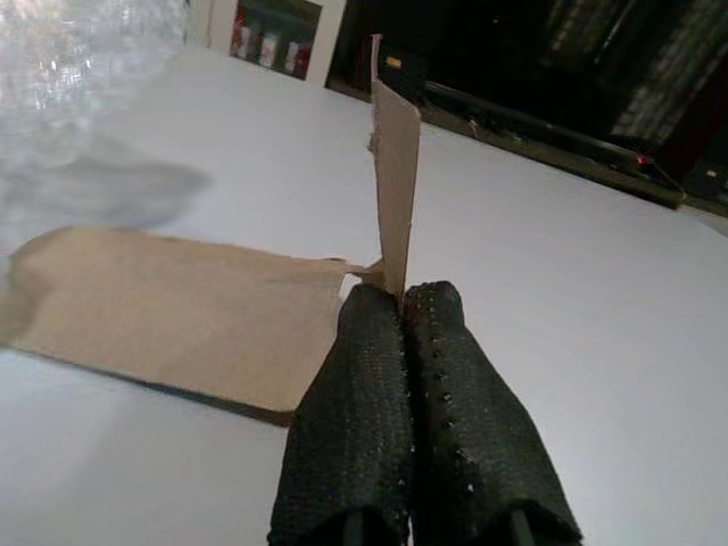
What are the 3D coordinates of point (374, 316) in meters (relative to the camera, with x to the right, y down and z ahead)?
(0.002, 0.008, 0.075)

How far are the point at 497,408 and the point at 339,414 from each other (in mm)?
21

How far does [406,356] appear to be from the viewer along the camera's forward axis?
0.235 ft

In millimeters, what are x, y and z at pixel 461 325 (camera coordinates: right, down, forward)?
(16, 10, 75)

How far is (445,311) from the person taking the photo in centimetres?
7.8

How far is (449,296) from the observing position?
8.3 centimetres

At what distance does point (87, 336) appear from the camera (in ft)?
0.455

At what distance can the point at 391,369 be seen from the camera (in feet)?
0.215

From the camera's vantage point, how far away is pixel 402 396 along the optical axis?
0.063 meters

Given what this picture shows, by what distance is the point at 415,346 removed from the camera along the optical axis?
0.072m

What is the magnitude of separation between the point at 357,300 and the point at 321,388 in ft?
0.071

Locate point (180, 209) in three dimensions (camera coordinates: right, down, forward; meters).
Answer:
(-0.083, -0.026, 0.206)

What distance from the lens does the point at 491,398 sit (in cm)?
6.1

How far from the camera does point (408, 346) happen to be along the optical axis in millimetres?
73
